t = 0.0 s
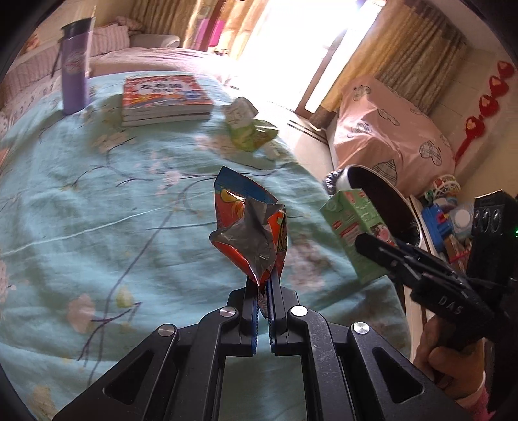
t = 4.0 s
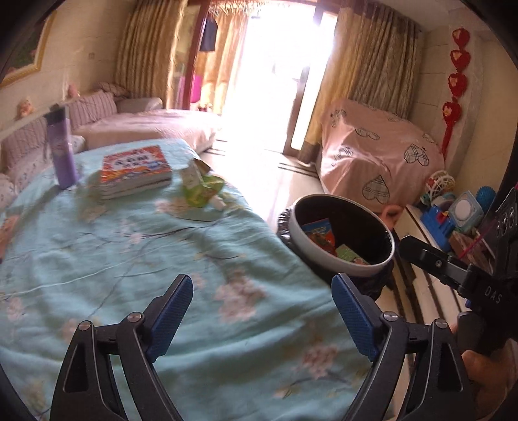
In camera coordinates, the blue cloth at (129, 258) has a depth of 0.223 metres.
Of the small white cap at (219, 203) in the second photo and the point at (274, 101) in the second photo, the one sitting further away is the point at (274, 101) in the second photo.
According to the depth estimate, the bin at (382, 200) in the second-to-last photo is 0.390 metres from the camera.
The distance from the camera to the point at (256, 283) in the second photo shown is 0.233 metres.
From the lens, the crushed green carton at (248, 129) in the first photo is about 0.287 metres away.
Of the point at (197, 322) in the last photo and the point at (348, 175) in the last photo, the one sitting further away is the point at (348, 175) in the last photo.
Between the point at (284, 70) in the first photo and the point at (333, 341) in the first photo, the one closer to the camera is the point at (333, 341) in the first photo.
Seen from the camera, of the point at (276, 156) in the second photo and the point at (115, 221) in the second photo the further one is the point at (276, 156) in the second photo.
